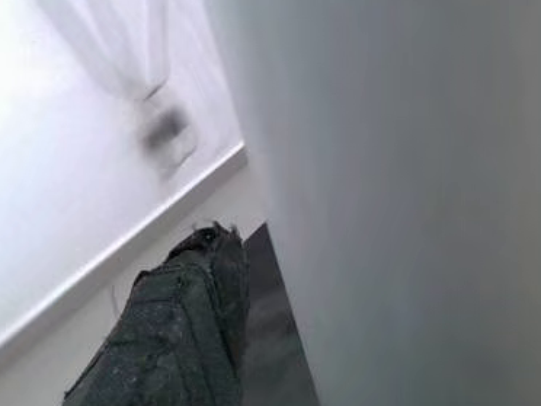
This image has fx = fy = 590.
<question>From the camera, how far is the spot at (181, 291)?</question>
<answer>7.8 centimetres</answer>
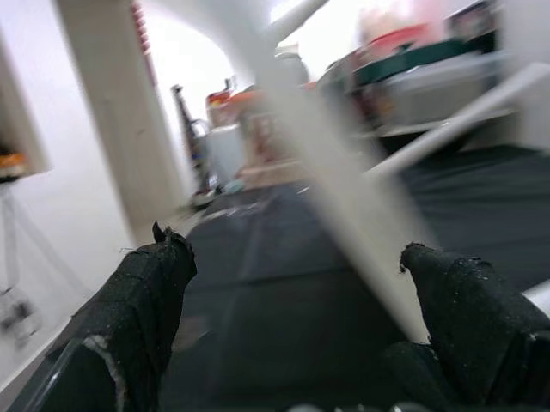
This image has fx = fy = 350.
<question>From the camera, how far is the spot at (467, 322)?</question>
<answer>7.4 centimetres</answer>
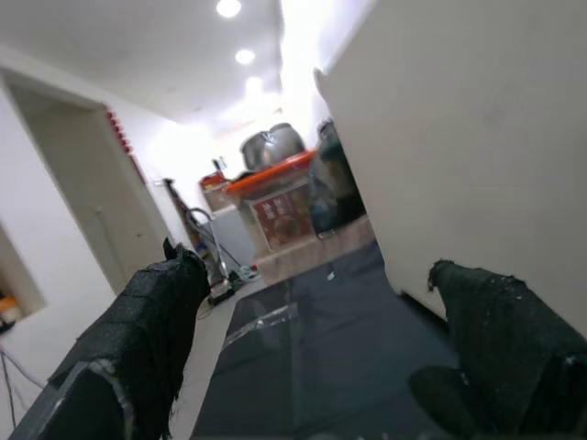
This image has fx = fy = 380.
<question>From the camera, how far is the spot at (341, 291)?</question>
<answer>70.1 centimetres</answer>
